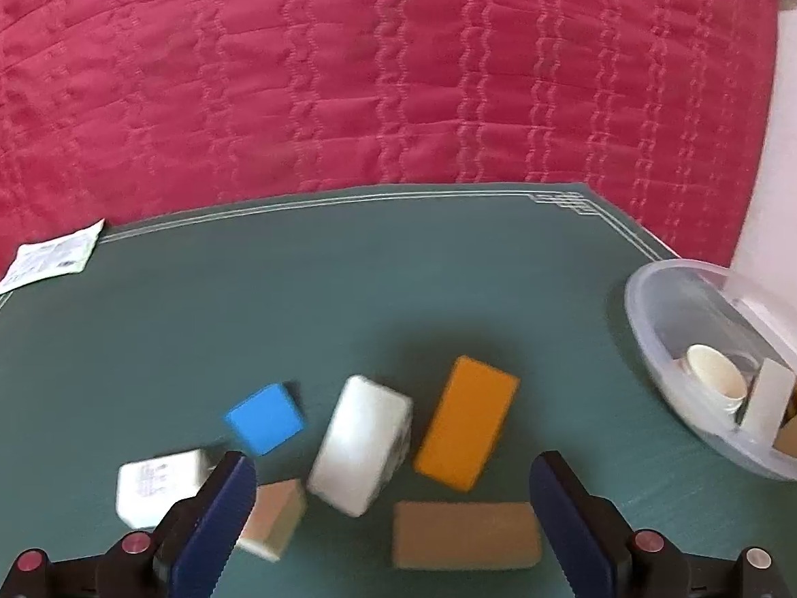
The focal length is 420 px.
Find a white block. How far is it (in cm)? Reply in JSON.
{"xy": [361, 453], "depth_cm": 17.8}
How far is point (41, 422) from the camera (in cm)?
20.1
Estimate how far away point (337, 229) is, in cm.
39.2
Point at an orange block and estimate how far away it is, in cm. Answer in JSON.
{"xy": [466, 422], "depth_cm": 18.8}
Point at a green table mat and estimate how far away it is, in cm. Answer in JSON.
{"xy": [325, 286], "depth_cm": 31.5}
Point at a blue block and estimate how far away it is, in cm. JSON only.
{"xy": [265, 419], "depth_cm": 20.2}
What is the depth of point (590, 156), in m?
0.513
